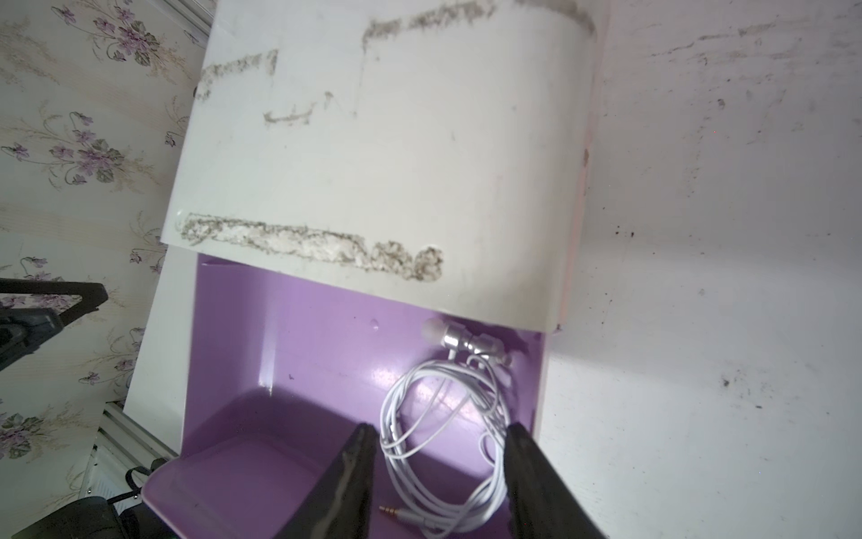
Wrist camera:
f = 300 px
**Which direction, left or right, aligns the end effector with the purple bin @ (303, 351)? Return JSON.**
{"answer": "left"}

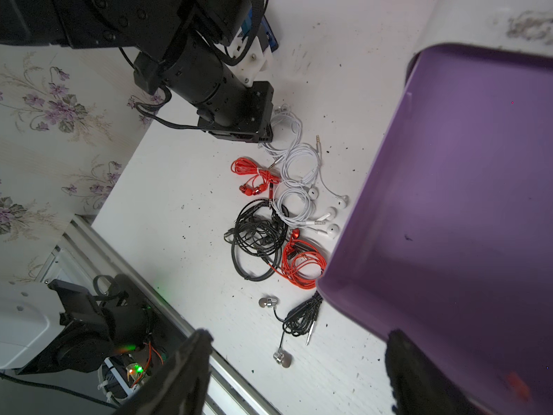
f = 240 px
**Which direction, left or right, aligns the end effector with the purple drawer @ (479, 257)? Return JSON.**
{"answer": "right"}

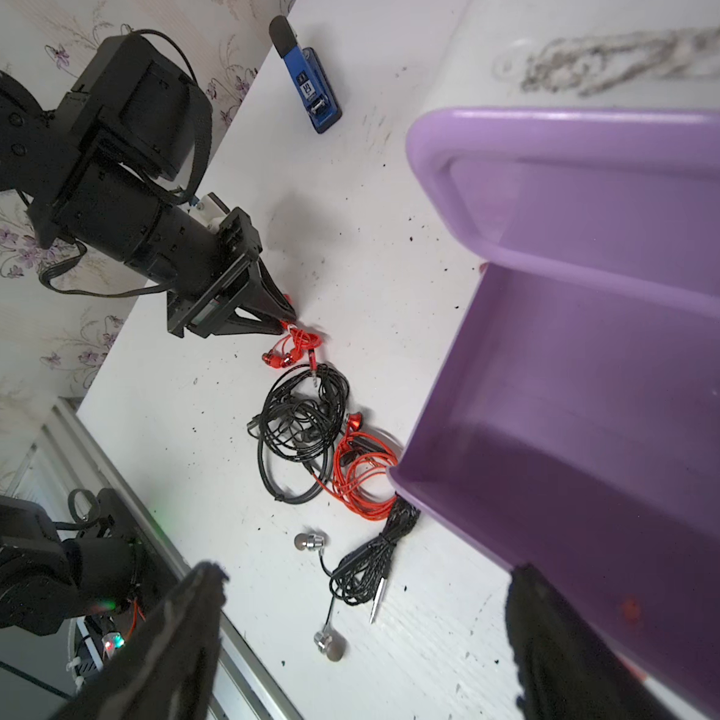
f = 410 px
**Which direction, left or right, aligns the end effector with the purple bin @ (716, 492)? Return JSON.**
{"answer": "right"}

